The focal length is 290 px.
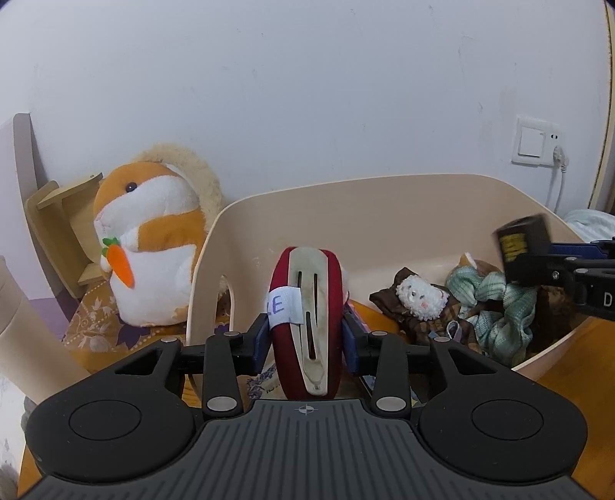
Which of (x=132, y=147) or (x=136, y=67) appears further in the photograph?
(x=132, y=147)

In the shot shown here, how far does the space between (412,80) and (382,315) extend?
0.31 metres

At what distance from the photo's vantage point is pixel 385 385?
2.71 inches

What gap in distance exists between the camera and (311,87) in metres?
0.32

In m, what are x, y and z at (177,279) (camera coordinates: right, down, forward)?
(-0.111, 0.023, 0.228)

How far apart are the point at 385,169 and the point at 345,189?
0.16 m

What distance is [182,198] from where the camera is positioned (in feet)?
0.78

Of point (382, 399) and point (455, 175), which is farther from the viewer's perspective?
point (455, 175)

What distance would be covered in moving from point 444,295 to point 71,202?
1.539ft

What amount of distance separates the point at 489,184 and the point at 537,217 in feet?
0.42

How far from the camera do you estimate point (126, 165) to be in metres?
0.23

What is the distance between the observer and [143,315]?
0.24m

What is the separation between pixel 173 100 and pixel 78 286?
317 mm

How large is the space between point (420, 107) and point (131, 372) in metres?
0.42

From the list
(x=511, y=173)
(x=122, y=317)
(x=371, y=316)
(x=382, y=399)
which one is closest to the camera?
(x=382, y=399)

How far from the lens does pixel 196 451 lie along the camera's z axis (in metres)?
0.04

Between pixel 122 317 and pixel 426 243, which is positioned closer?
pixel 122 317

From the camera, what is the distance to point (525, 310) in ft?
0.47

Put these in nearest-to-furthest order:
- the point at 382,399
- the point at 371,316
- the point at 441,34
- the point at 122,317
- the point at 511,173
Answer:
the point at 382,399 < the point at 371,316 < the point at 122,317 < the point at 441,34 < the point at 511,173

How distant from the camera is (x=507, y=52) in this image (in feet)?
0.93

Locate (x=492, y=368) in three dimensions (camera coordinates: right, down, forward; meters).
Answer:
(0.056, 0.035, 0.067)

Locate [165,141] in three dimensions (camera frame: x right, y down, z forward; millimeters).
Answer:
(-186, -146, 327)

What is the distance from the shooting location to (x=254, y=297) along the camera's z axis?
0.28 m
